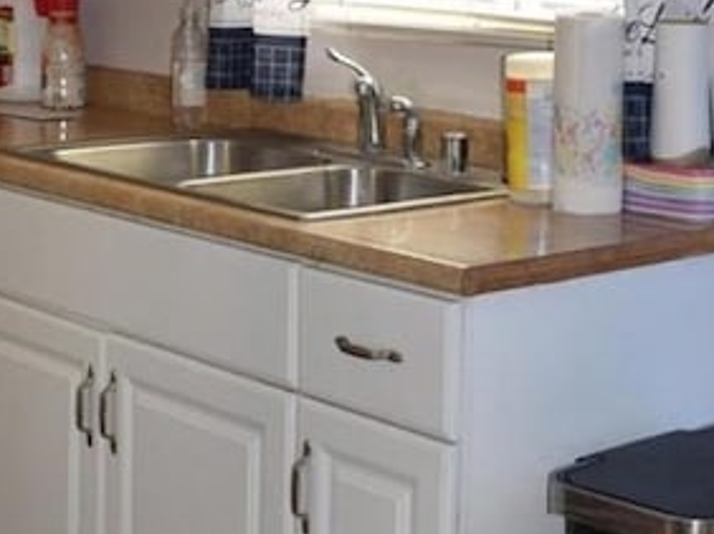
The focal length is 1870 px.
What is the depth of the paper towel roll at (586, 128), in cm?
273.0
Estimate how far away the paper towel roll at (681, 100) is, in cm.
278.1
